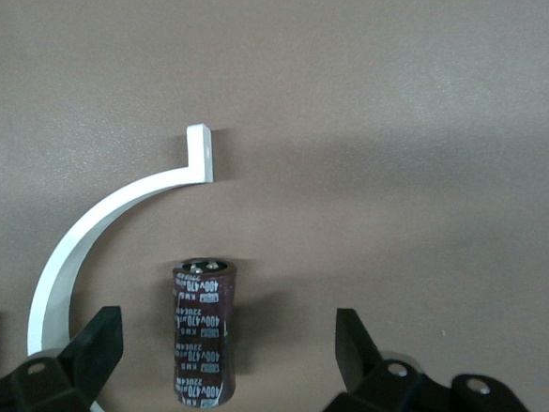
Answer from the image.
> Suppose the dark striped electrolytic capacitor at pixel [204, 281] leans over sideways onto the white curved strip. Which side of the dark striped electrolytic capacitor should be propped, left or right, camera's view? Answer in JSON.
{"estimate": "left"}
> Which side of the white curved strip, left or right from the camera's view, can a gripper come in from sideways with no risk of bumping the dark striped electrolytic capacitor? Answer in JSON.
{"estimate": "left"}
